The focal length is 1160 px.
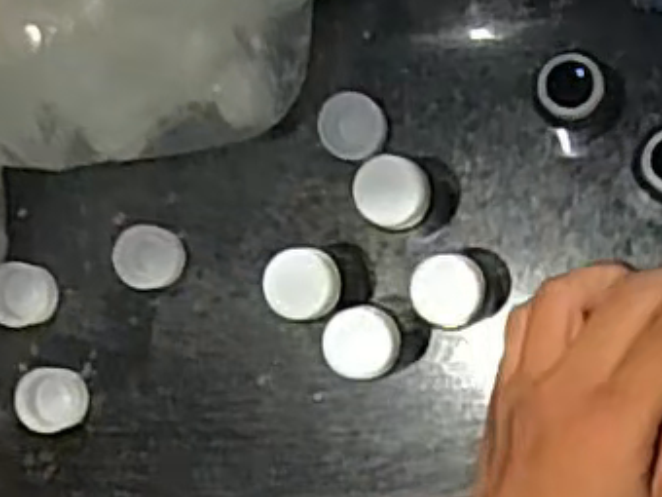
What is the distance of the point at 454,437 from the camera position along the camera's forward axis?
0.460 m

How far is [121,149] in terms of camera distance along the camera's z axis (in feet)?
1.509

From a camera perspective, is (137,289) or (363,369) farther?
(137,289)

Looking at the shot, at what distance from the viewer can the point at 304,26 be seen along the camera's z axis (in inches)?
17.62

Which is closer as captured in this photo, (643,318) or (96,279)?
(643,318)

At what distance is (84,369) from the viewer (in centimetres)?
49.1

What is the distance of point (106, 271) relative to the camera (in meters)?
0.488

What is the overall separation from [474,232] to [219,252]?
0.343 feet

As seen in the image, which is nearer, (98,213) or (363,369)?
(363,369)

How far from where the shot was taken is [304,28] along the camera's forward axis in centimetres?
44.8

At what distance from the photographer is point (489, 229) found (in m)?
0.455

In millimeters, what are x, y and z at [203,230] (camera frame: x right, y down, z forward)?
(-51, -7, 480)

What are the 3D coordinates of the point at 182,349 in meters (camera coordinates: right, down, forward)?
(-0.061, 0.042, 0.486)

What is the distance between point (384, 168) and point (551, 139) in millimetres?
78

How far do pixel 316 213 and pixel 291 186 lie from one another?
15 mm

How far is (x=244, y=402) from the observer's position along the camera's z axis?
48.0 cm

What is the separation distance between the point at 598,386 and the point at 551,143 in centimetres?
11.0

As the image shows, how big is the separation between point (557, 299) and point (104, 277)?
190mm

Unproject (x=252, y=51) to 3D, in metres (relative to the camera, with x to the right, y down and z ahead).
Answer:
(-0.029, -0.073, 0.438)

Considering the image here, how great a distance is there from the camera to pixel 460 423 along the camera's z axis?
459 mm

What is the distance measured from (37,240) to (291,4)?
0.147 meters
